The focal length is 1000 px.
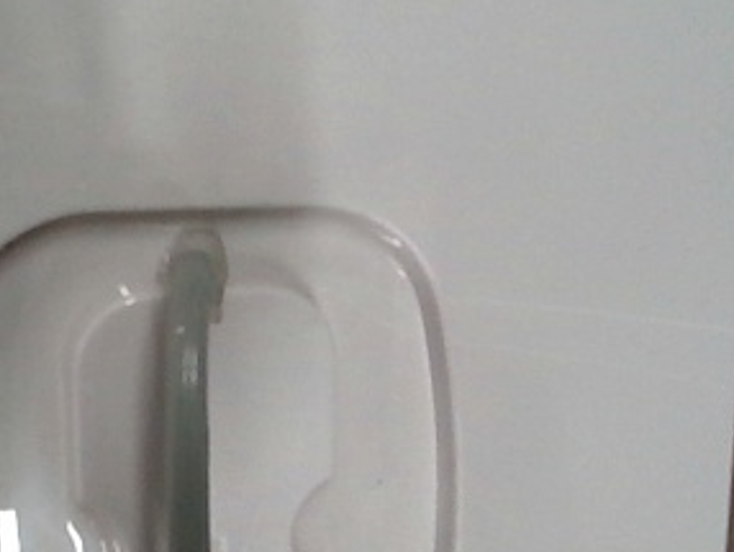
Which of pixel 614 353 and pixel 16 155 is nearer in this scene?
pixel 16 155

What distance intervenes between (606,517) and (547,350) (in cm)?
3.7

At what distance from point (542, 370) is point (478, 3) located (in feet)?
0.23

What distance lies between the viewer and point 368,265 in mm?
183

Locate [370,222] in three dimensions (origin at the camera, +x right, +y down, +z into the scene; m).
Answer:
(0.000, -0.010, 0.182)

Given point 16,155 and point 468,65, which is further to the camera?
point 468,65

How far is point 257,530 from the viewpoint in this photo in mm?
180

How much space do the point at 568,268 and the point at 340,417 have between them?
0.05 m

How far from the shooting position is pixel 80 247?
6.49 inches

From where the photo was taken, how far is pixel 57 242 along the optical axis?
0.16m

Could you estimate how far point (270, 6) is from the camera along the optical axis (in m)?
0.17

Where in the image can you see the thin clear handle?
[188, 412]

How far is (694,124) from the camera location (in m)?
0.20

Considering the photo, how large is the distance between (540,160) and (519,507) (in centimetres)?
6.7

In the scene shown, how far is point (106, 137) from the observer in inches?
6.40

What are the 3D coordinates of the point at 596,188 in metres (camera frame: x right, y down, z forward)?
(0.043, -0.016, 0.195)

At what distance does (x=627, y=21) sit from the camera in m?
0.19

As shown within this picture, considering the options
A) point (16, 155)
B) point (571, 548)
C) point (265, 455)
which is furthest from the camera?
point (571, 548)
